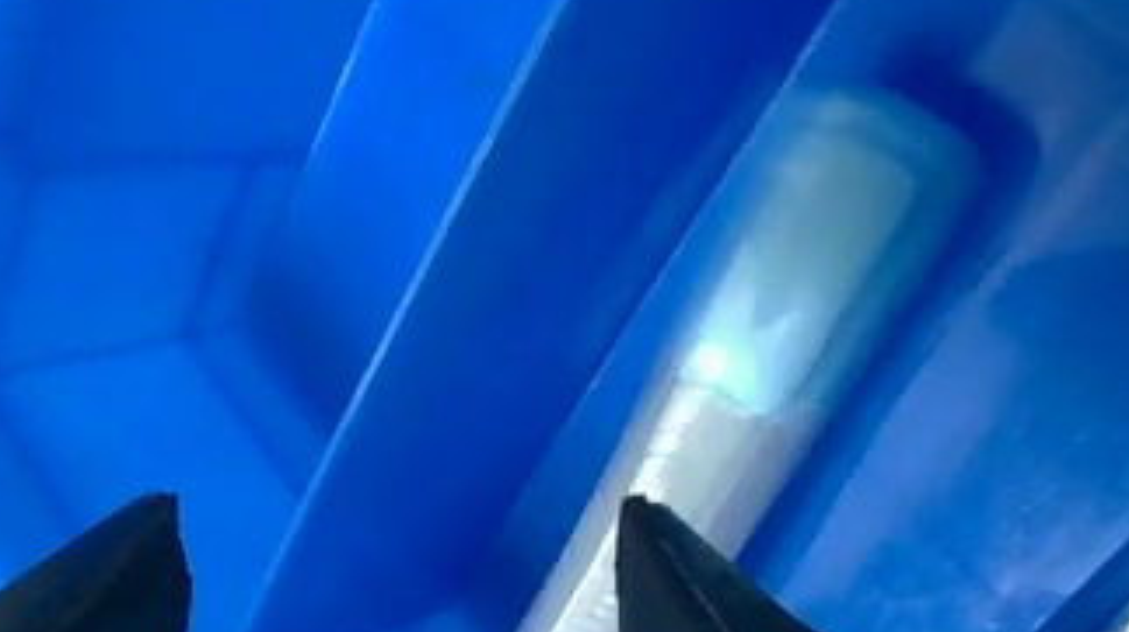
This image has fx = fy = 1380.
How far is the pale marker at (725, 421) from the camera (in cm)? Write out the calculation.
Physical size ~ 2.4 cm
Edges: (656, 381), (797, 464)
Size in pixels = sqrt((797 - 656)**2 + (464 - 381)**2) = 164 px
Depth = focal length * physical size / size in pixels = 1380 * 2.4 / 164 = 20.2 cm
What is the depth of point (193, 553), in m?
0.253
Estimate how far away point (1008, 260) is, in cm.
17.8
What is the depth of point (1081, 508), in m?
0.176
